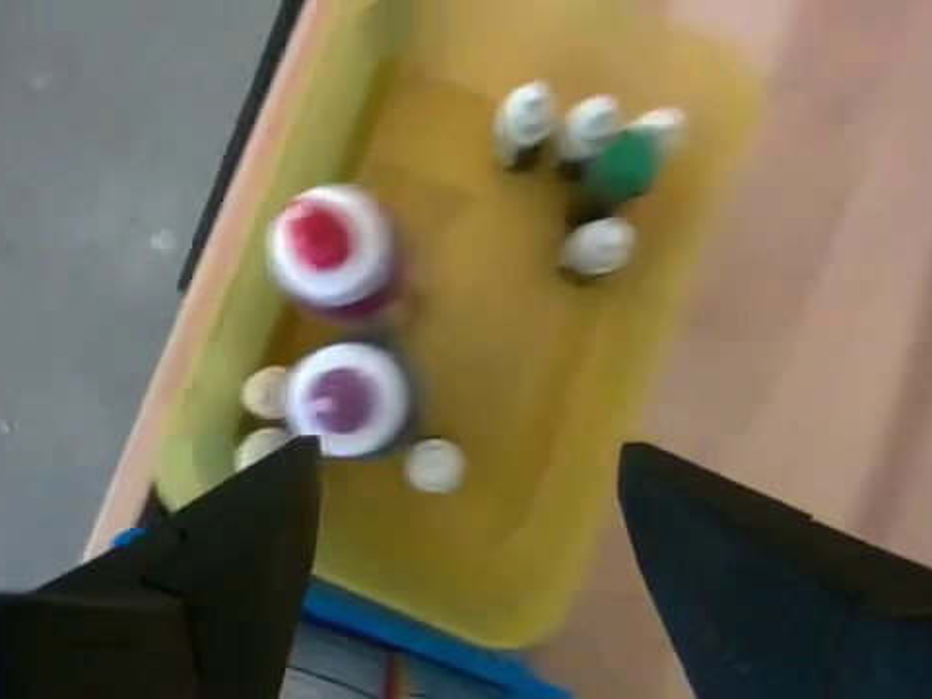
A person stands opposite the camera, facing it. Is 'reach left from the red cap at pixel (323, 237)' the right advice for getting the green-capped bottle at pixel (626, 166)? Yes
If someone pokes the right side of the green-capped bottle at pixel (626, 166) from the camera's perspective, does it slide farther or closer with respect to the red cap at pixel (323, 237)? Closer
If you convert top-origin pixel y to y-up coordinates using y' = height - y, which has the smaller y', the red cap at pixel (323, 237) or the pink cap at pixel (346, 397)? The pink cap
